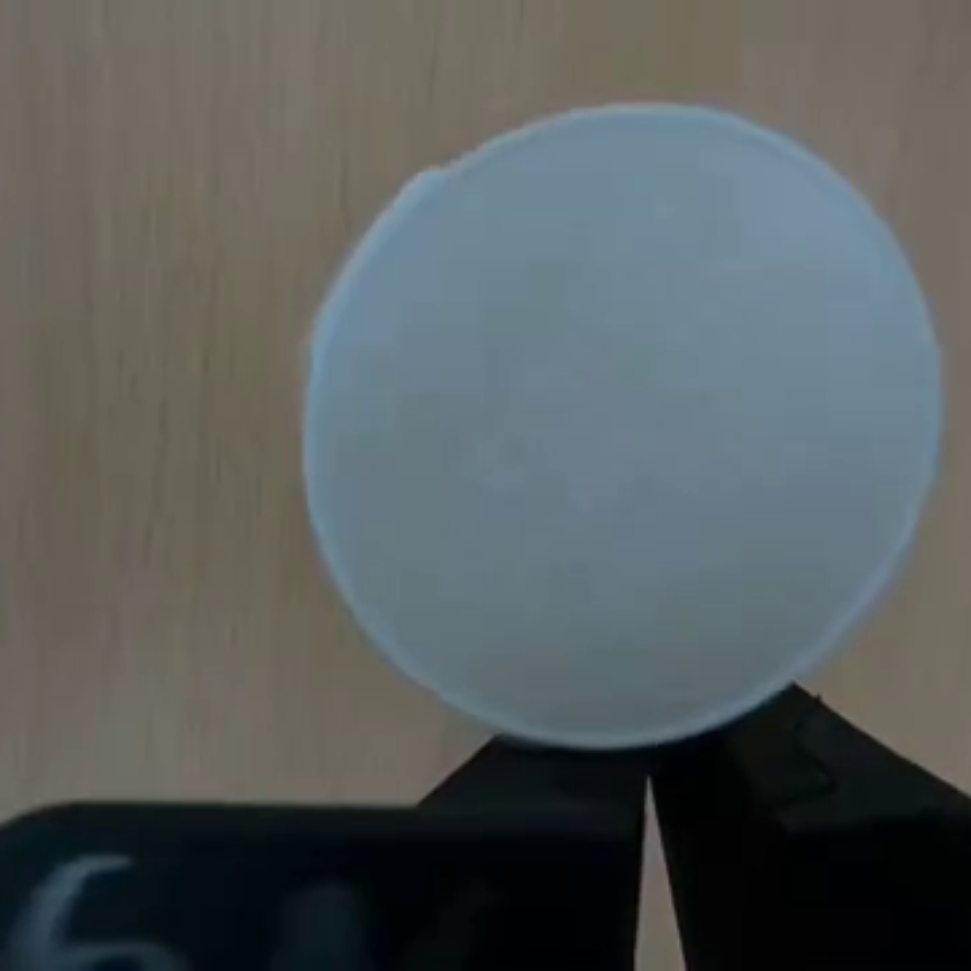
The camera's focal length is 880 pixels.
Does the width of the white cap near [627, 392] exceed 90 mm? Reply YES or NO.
NO
